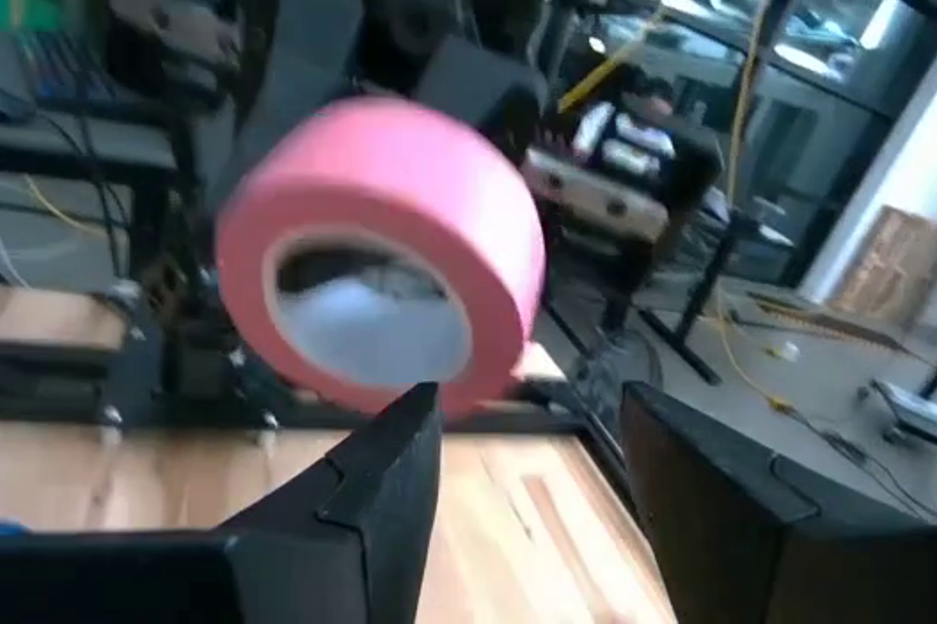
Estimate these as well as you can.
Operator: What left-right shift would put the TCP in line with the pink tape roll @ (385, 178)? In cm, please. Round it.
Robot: 3 centimetres to the left
